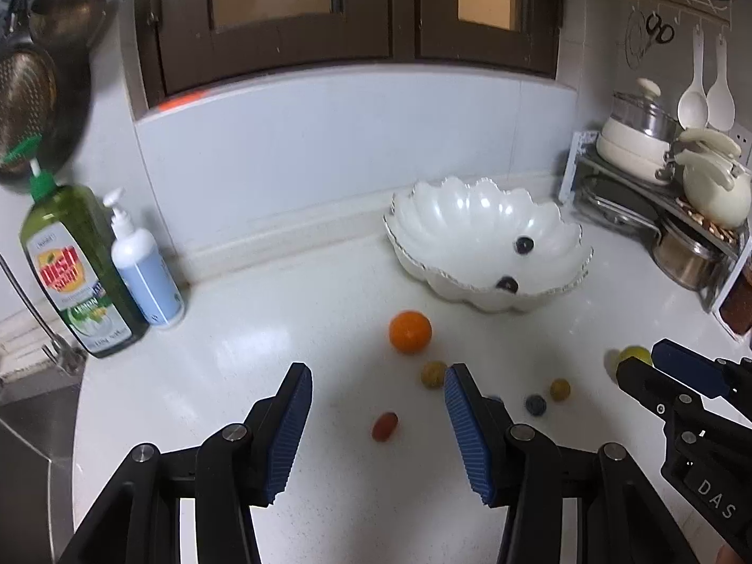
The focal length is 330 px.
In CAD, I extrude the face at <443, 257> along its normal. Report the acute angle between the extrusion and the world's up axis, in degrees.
approx. 5 degrees
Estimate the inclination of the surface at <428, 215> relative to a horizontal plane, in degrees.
approx. 50 degrees
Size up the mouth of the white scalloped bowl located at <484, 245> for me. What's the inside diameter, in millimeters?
approx. 265 mm
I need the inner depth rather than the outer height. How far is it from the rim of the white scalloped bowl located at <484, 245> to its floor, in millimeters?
approx. 60 mm
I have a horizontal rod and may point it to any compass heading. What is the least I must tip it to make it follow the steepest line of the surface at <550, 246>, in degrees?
approx. 41 degrees
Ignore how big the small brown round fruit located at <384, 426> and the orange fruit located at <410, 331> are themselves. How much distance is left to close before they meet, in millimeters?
approx. 71 mm
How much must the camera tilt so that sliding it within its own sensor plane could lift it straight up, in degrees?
approx. 41 degrees
